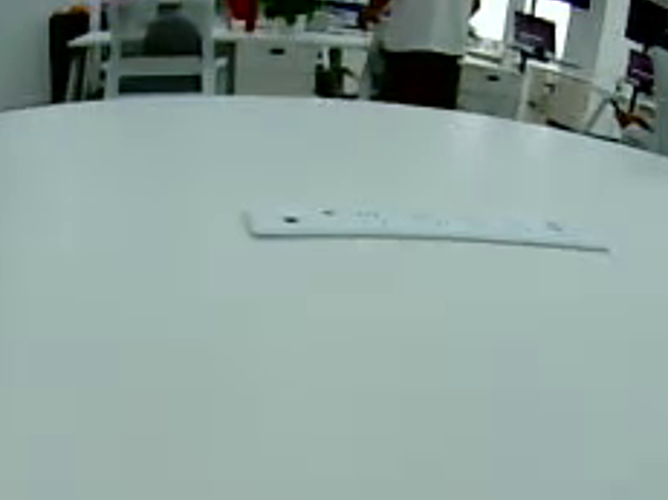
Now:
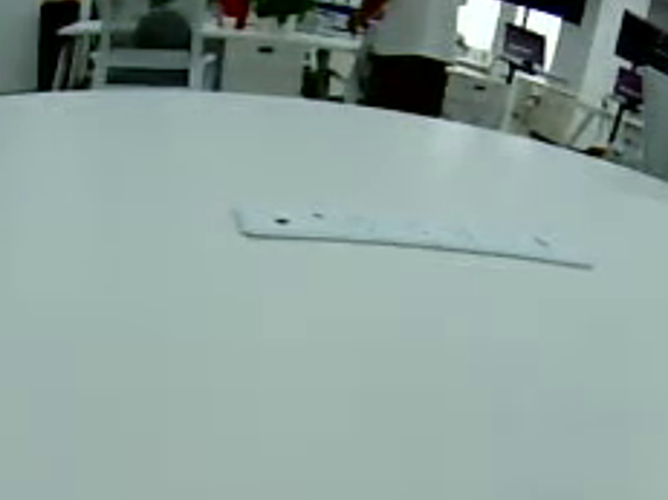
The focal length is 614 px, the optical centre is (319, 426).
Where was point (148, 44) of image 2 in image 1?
[159, 52]
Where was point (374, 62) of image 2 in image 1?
[386, 58]
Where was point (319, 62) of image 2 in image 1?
[331, 60]
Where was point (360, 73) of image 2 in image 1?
[372, 70]
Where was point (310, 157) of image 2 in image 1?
[323, 155]
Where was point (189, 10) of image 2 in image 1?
[198, 15]
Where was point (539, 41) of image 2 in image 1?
[549, 28]
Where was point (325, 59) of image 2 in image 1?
[337, 57]
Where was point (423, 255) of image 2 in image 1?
[439, 248]
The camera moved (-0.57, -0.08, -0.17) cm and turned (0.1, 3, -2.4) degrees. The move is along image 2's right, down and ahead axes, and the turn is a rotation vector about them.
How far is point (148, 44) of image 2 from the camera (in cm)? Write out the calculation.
In image 1: (159, 52)
Lens distortion: too large to triangulate
Depth by eye ≈ 240.5 cm
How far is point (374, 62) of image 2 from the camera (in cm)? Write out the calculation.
In image 1: (386, 58)
Lens distortion: too large to triangulate
Depth by eye ≈ 264.4 cm
